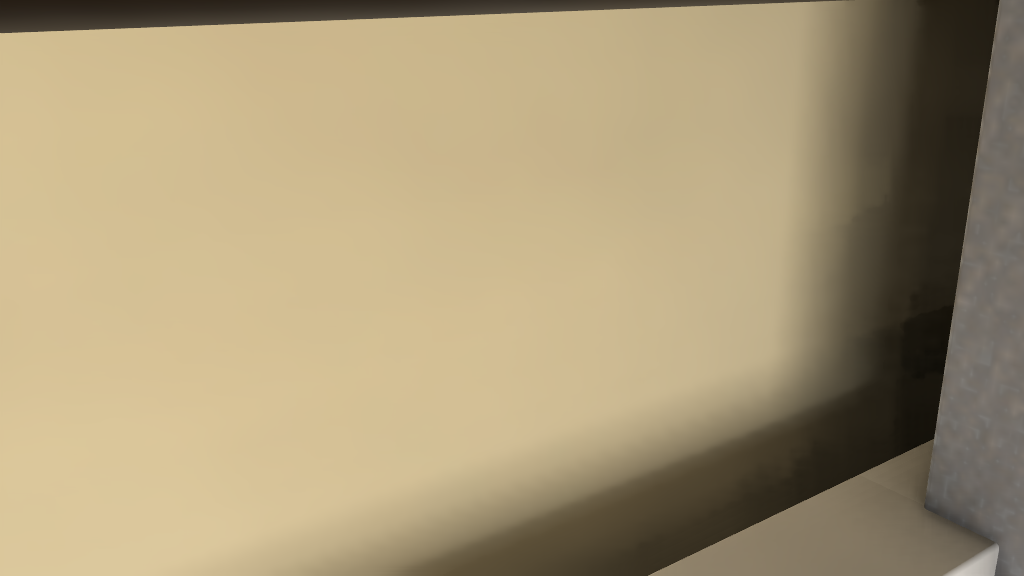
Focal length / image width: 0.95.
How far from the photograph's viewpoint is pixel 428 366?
31.1cm

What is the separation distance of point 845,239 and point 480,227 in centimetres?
19.6

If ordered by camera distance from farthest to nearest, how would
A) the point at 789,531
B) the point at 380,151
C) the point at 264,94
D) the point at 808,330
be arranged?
the point at 808,330 → the point at 789,531 → the point at 380,151 → the point at 264,94

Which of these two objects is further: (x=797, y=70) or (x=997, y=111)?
(x=797, y=70)

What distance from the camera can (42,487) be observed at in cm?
24.9

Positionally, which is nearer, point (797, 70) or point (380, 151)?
point (380, 151)

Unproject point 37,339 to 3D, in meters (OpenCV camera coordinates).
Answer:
(-0.117, 0.013, 0.239)

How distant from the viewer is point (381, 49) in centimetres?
27.3

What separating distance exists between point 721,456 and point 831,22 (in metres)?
0.183

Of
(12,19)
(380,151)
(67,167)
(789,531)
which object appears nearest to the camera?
(12,19)

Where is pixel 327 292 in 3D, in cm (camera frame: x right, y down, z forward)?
(-5.4, 0.1, 28.3)

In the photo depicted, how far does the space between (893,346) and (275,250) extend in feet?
1.070

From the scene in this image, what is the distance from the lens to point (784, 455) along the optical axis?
44.3 centimetres

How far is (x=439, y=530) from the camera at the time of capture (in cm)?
33.2

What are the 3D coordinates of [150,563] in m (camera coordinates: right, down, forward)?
(-0.101, 0.077, 0.272)

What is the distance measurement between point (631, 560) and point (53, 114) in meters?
0.276

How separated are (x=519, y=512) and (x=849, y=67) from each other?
22.3cm

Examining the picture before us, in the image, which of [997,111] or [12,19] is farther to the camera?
[997,111]

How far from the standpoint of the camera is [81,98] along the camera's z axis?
0.231 metres

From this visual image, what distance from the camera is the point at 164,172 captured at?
0.810ft

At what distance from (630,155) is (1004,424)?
156 millimetres

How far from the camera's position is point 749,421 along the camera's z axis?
1.379 ft

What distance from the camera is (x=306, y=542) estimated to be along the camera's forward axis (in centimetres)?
30.1
